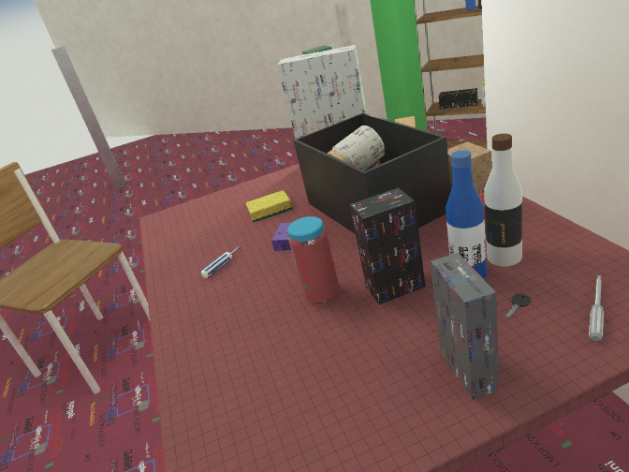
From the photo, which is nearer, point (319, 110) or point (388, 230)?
point (388, 230)

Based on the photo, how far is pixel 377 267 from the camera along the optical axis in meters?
0.821

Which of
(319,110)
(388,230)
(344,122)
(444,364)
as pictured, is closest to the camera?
(444,364)

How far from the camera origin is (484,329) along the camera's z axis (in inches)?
23.53

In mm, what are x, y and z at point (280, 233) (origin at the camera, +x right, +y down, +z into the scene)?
(-75, -5, 1091)

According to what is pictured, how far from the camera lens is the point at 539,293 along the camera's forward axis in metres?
0.797

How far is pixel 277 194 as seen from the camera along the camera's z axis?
49.82 inches

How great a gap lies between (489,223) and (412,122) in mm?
551

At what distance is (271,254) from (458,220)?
43.6 cm

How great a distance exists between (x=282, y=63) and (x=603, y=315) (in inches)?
37.25

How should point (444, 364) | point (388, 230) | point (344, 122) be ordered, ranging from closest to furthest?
point (444, 364)
point (388, 230)
point (344, 122)

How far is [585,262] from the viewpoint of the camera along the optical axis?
0.836 meters

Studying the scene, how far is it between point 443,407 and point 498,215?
0.342m

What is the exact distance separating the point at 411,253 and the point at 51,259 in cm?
182.8

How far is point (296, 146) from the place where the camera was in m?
1.163

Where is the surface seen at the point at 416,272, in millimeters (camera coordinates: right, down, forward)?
(175, 63, 851)

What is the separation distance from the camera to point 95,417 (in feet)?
6.352

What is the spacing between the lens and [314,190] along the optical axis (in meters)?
1.176

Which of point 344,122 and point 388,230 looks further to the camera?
point 344,122

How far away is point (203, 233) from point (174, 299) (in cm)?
25.8

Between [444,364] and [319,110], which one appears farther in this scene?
[319,110]

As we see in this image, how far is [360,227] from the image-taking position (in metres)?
0.801

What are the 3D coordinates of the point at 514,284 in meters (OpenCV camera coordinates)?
(0.336, 0.081, 0.829)
